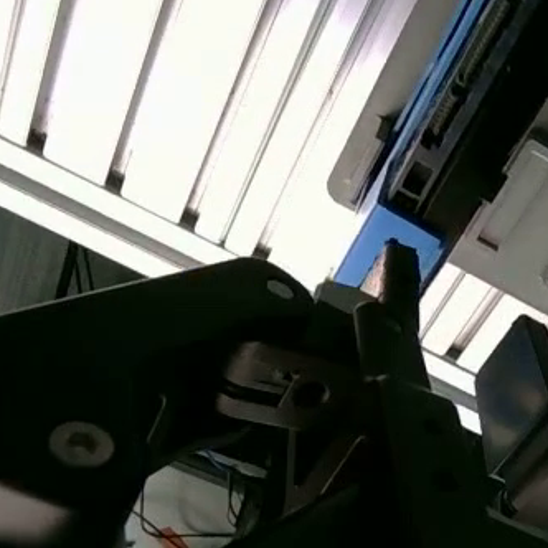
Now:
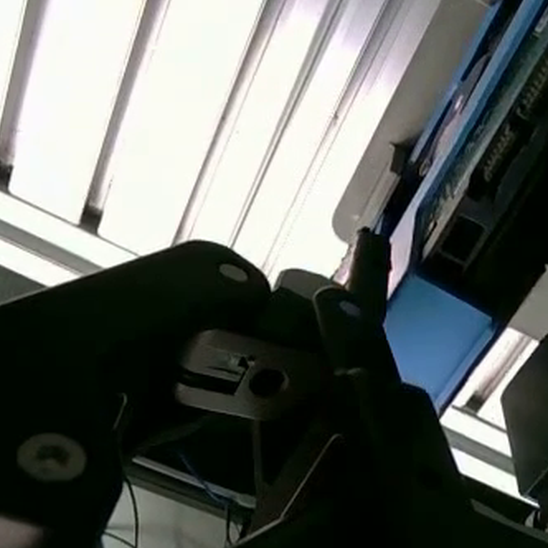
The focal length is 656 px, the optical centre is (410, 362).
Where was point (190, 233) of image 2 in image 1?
[202, 196]
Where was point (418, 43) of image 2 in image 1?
[402, 28]
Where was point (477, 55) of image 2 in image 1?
[451, 38]
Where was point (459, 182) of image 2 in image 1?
[418, 136]
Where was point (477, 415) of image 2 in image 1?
[455, 362]
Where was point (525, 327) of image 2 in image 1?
[494, 279]
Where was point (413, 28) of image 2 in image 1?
[398, 15]
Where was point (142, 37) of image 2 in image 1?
[163, 20]
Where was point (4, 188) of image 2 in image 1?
[39, 153]
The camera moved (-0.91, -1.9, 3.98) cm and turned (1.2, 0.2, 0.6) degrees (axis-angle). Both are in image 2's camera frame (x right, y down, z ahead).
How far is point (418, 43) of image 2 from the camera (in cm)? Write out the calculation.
Match in image 1: (402, 28)
Lens distortion: small
Corrected for the turn = (402, 28) rotated by (-1.2, -0.2, -0.6) degrees = (396, 45)
Disparity in x = 396 - 418 = -22 px
Pixels from centre = 396 - 410 = -14 px
Depth = (focal length * move right - pixels from centre * move ahead) / disparity = (656 * (-0.91) - (-14) * 3.98) / (-22) = (-596.96 - (-55.72)) / (-22) = -541.24 / (-22) = 24.6 cm
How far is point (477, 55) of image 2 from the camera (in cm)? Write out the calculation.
Match in image 1: (451, 38)
Lens distortion: small
Corrected for the turn = (451, 38) rotated by (-1.2, -0.2, -0.6) degrees = (445, 55)
Disparity in x = 445 - 477 = -32 px
Pixels from centre = 445 - 410 = 35 px
Depth = (focal length * move right - pixels from centre * move ahead) / disparity = (656 * (-0.91) - 35 * 3.98) / (-32) = (-596.96 - 139.3) / (-32) = -736.26 / (-32) = 23.0 cm
